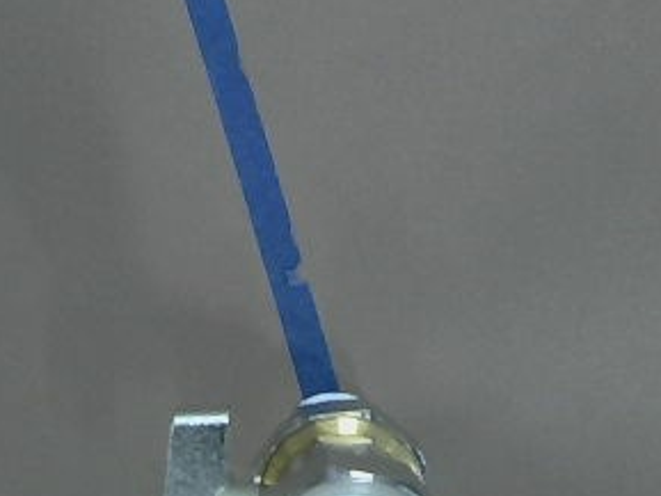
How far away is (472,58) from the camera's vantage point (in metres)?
0.272

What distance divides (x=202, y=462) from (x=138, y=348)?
58mm

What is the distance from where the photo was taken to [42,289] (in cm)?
27.2

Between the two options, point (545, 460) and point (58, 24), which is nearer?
point (58, 24)

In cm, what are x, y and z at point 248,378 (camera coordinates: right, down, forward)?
(-2.2, 3.4, 27.7)

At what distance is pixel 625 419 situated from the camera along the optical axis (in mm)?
285

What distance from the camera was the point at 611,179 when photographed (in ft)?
0.911

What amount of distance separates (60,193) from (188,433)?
0.080m

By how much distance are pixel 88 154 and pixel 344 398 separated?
0.297 feet

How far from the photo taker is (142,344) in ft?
0.902

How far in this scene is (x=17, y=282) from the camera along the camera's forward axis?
0.271 metres

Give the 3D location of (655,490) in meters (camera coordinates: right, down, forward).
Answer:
(0.085, 0.063, 0.288)

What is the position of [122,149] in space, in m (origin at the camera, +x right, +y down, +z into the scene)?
(-0.054, -0.025, 0.269)

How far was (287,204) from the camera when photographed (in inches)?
10.76

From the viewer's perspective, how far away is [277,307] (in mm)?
276

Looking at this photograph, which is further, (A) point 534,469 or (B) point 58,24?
(A) point 534,469

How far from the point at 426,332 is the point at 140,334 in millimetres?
74

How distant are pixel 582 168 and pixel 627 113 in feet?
0.061

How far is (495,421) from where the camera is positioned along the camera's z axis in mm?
283

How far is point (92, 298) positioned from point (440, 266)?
0.091 metres
